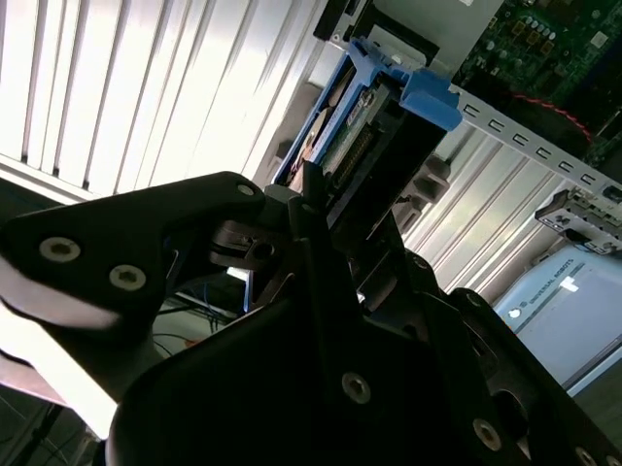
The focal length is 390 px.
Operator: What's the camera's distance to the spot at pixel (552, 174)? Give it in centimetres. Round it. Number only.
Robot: 47
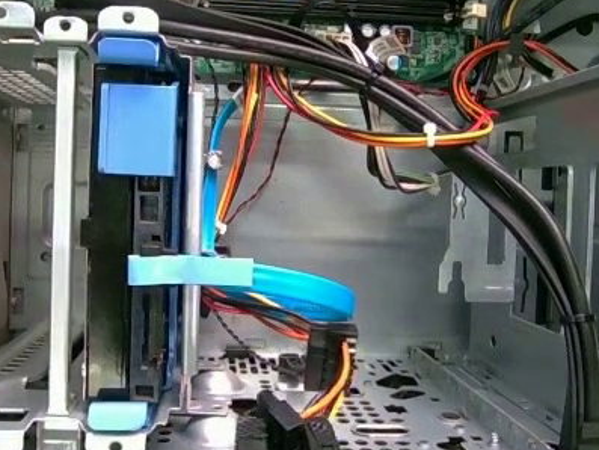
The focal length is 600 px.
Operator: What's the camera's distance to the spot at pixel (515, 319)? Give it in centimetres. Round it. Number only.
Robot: 29
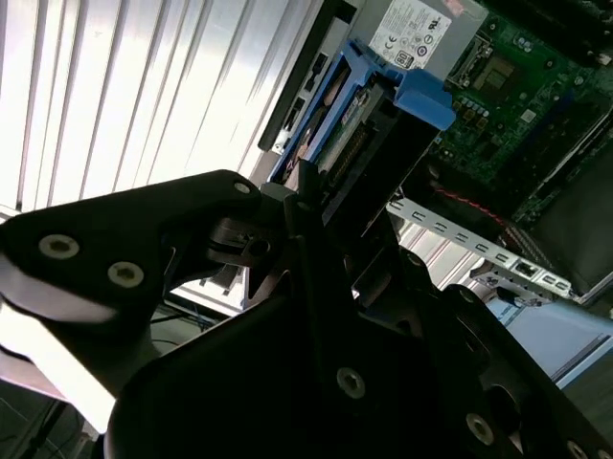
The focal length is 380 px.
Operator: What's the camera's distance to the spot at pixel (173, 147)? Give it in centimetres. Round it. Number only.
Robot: 48
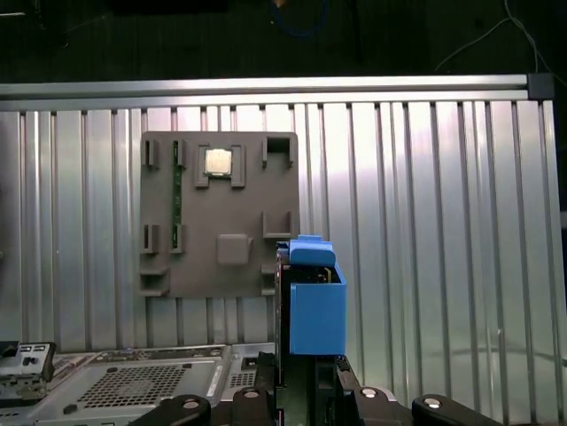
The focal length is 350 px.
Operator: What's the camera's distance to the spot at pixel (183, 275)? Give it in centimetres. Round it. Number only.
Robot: 45
